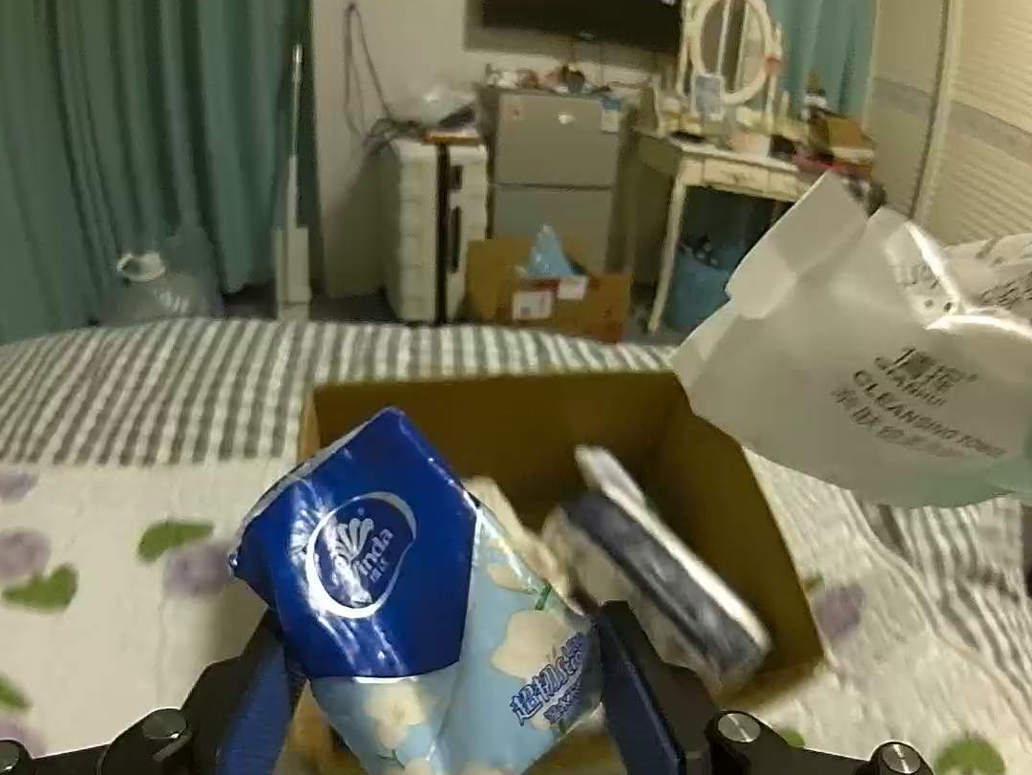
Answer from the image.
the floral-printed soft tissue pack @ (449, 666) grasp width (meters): 0.044
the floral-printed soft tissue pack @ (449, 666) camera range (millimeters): 95
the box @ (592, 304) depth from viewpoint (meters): 1.516
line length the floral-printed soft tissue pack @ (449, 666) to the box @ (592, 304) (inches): 60.8
